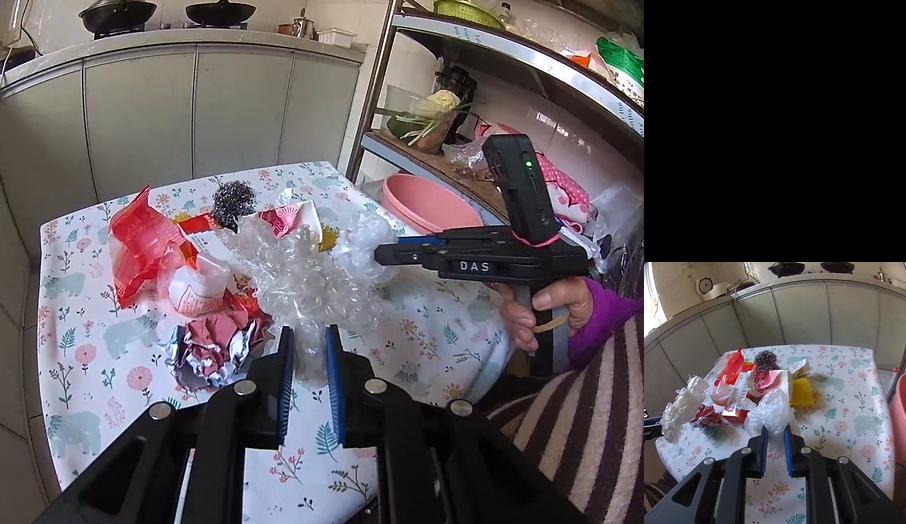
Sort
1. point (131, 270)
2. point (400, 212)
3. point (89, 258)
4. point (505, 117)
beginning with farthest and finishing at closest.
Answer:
point (505, 117) > point (400, 212) > point (89, 258) > point (131, 270)

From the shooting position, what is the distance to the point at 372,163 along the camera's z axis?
1.27m

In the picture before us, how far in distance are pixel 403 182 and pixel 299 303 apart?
1.711 ft

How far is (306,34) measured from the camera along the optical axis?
104.8 cm

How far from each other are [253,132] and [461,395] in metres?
1.12

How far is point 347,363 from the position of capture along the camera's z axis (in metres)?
0.09

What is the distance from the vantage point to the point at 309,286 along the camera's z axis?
0.450 ft

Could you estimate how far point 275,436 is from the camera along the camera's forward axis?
0.06 metres

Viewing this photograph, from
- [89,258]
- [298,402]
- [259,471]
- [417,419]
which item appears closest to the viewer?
[417,419]

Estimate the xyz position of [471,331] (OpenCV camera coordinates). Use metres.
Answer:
(0.170, 0.077, 0.275)

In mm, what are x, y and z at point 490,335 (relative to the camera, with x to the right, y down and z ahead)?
(181, 78, 250)

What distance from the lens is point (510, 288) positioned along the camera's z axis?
0.639 feet

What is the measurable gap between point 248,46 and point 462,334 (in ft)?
3.49

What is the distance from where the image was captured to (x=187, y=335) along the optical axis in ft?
0.55

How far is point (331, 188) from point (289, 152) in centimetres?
84.0

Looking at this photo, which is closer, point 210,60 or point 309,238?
point 309,238

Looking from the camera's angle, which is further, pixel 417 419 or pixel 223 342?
pixel 223 342

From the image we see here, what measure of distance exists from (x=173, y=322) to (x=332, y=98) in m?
1.23

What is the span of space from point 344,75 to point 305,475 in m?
1.37

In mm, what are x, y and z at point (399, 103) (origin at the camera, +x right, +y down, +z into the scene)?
(214, -428, 648)

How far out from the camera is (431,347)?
253 millimetres

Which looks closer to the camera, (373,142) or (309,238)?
(309,238)

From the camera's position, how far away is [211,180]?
1.296 ft
